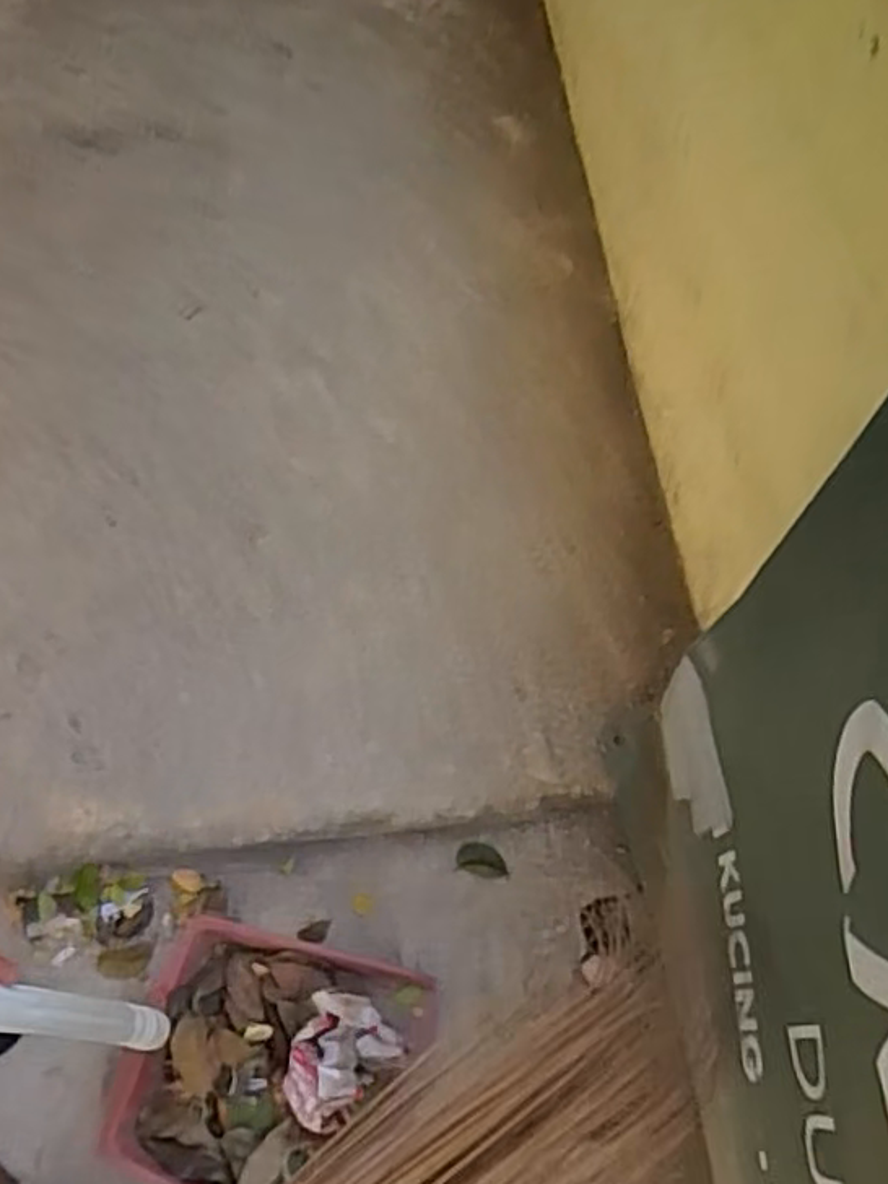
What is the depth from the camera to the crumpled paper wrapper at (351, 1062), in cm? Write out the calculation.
Opposite edges: (288, 1107), (384, 1017)
True size parallel to the image plane ≈ 12.4 cm
Apparent size = √((384 - 288)² + (1107 - 1017)²) = 132 px
Focal length ≈ 930 px
Distance from the camera = focal length × true size / apparent size = 930 × 12.4 / 132 = 87.4 cm
